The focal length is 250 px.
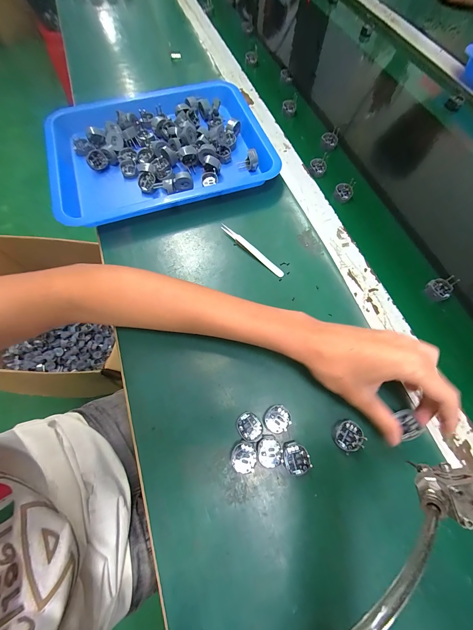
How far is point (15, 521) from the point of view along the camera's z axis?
23.0 centimetres

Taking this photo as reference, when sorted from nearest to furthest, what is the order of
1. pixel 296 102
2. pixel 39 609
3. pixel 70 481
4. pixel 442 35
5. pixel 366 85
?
pixel 39 609 → pixel 70 481 → pixel 296 102 → pixel 442 35 → pixel 366 85

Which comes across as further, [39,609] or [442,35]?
[442,35]

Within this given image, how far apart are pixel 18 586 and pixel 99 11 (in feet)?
3.682

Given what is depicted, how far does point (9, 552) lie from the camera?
216mm

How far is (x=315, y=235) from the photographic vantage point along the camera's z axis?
350mm

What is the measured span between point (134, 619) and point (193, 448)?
1125 millimetres

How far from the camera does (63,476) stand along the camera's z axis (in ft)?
1.160

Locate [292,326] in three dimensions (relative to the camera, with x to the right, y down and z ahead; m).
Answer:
(0.053, 0.011, 0.235)

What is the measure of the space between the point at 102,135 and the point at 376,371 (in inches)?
20.71

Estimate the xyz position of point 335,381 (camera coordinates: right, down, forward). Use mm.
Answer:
(90, 61, 226)

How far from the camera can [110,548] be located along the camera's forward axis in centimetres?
32.3

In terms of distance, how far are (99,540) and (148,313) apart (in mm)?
318

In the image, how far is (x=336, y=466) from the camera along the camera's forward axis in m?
0.248

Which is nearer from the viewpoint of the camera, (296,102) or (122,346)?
(122,346)

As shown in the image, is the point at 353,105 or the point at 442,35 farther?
the point at 353,105

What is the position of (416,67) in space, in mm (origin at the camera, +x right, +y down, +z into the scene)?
(608, -837, 837)

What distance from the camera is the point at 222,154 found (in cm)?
40.7

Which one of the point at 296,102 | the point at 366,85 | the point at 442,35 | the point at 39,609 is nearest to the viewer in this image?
the point at 39,609

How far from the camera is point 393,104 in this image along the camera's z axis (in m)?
0.952

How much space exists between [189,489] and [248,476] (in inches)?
2.31

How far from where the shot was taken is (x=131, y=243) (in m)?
0.356

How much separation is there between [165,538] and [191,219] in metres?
0.376
